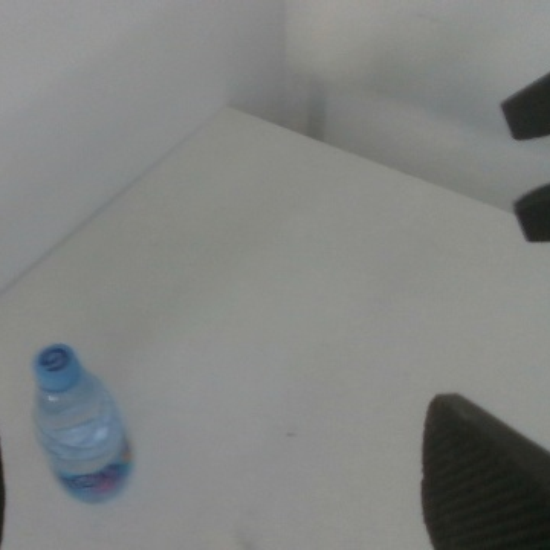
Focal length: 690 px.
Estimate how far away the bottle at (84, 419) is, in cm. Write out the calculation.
Physical size: about 6.3 cm
Edge pixels: (38, 440), (115, 406)
Size in the image = sqrt((115 - 38)^2 + (440 - 406)^2) = 84 px
Depth = focal length * physical size / size in the image = 690 * 6.3 / 84 = 51.8 cm
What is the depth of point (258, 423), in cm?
62.2
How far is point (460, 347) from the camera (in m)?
0.648
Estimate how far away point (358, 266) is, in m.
0.722
